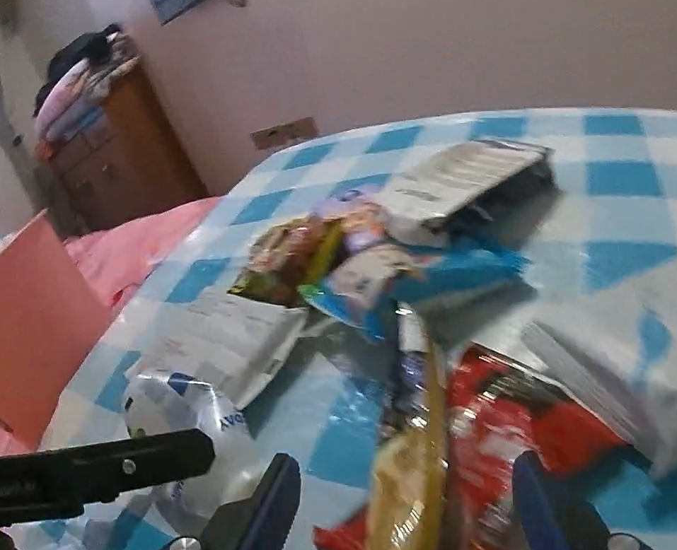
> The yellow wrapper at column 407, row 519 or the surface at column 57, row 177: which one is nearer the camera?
The yellow wrapper at column 407, row 519, by the look of it.
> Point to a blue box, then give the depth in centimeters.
I'd need a view that shows the blue box, and this one doesn't.
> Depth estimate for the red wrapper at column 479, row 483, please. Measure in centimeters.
It's about 12.4 cm away.
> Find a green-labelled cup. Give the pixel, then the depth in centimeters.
I can't answer that: there isn't a green-labelled cup in the photo.
